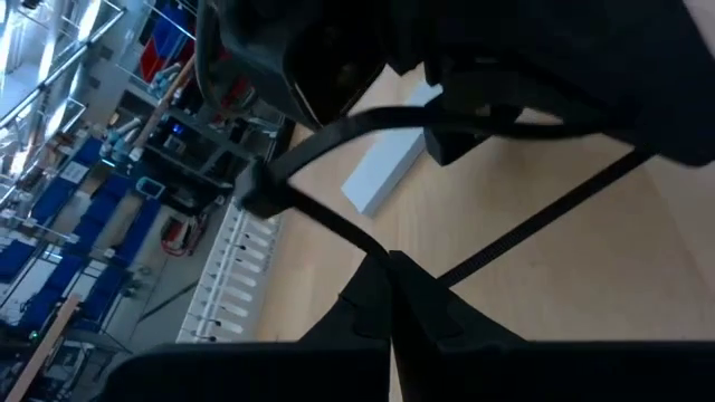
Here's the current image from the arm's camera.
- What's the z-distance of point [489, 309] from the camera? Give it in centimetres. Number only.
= 15.8
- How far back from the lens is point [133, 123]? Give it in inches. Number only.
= 133.6
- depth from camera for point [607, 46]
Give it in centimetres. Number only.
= 8.3
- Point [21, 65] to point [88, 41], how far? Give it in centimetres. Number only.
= 67.8
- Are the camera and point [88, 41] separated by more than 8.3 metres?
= no
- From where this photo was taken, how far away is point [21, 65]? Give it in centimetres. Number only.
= 375.7
